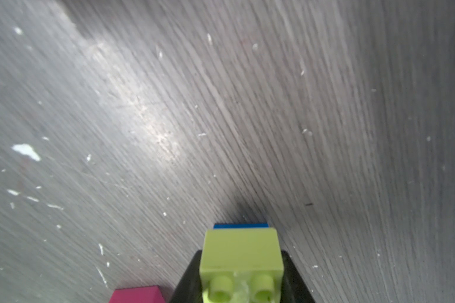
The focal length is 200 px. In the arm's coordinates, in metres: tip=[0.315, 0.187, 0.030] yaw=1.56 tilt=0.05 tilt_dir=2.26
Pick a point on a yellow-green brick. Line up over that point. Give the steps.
Yellow-green brick: pixel (242, 269)
Spot straight below the gripper: (248, 260)
Error right in the image: about -0.003 m
Error up in the image: about 0.016 m (measured parallel to the ground, though from here the point appears below the landing spot)
Image right, in the arm's axes = (cos(yaw), sin(yaw)) = (cos(1.56), sin(1.56)) = (0.011, 1.000)
Image up, in the arm's axes = (-sin(yaw), cos(yaw)) = (-1.000, 0.011)
Move = error right * image right + error up * image up = -0.003 * (0.011, 1.000) + 0.016 * (-1.000, 0.011) = (-0.016, -0.003) m
Goal = tip + move = (0.315, 0.187) + (-0.016, -0.003) = (0.299, 0.184) m
Length of the move = sqrt((-0.016)^2 + (-0.003)^2) = 0.016 m
Lined up before the move (within 0.02 m)? 0.016 < 0.02, so yes
